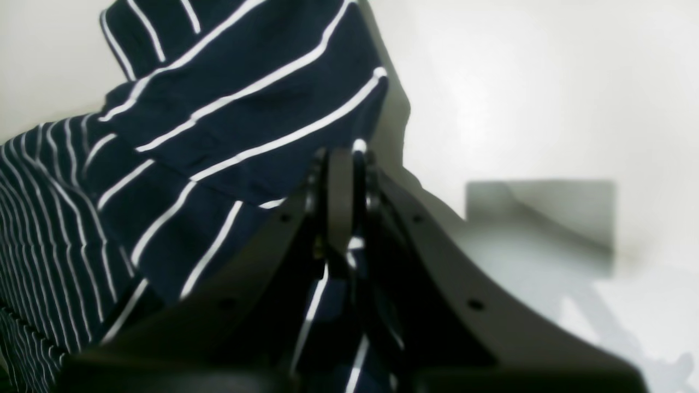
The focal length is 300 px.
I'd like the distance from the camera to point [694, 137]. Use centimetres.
9.8 centimetres
